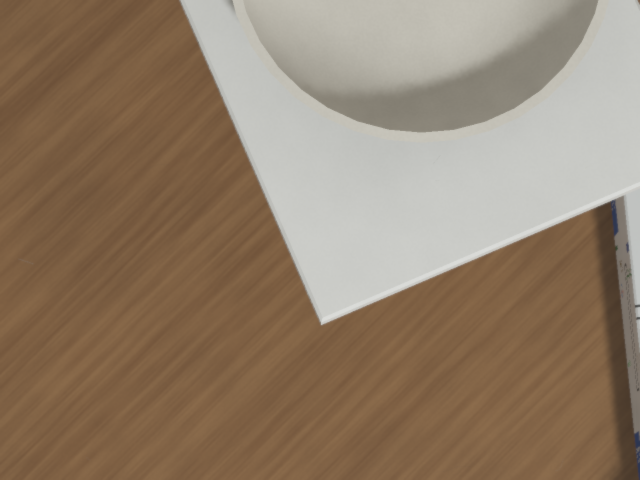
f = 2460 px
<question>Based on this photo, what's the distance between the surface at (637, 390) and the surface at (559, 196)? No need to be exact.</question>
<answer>0.23 m</answer>
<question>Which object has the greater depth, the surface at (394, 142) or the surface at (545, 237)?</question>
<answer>the surface at (545, 237)</answer>
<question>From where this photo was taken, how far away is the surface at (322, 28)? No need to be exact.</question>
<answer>0.74 m</answer>
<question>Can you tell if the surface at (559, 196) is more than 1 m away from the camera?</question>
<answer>no</answer>
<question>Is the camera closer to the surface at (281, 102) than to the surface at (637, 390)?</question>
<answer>yes</answer>
